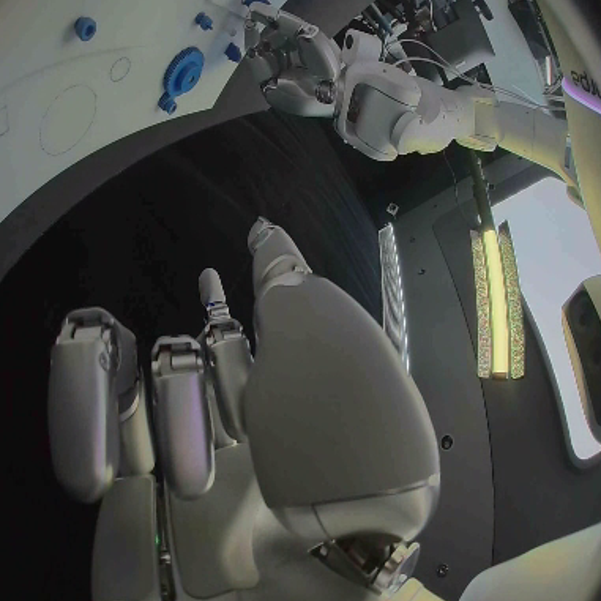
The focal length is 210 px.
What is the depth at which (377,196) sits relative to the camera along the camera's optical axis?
9.275 feet

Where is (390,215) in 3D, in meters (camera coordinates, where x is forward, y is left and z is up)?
(2.899, -1.323, 0.993)

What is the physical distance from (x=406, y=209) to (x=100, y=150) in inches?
132.15

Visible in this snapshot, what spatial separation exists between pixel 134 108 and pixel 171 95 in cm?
5.0

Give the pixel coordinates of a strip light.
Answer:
(497, 298)

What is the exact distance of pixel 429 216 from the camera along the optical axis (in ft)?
8.110

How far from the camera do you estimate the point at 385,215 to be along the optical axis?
289.7 cm

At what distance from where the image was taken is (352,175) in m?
2.777

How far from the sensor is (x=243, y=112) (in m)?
0.513

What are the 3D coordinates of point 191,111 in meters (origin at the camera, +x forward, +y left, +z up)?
(0.286, 0.180, 0.272)

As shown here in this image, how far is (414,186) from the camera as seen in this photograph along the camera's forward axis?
273.0cm

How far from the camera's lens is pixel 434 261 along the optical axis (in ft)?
6.446

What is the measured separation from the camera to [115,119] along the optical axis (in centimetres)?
14.5

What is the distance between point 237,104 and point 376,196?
2.802 m
